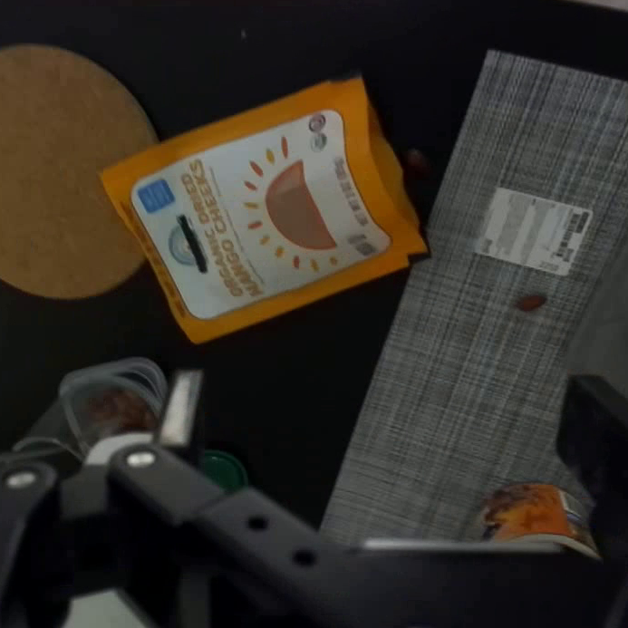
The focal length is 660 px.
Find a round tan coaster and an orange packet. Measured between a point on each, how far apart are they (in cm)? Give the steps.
Round tan coaster: at (41, 120), depth ≈ 45.7 cm
Orange packet: at (262, 203), depth ≈ 42.1 cm
Offset in the image plane ≈ 16.4 cm
Depth offset = 45.7 − 42.1 = 3.6 cm
Total distance = √(offset in the image plane² + depth offset²) = √(16.4² + 3.6²) = 16.8 cm
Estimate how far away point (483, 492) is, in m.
0.499
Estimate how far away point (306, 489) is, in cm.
53.5
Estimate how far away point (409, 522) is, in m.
0.524
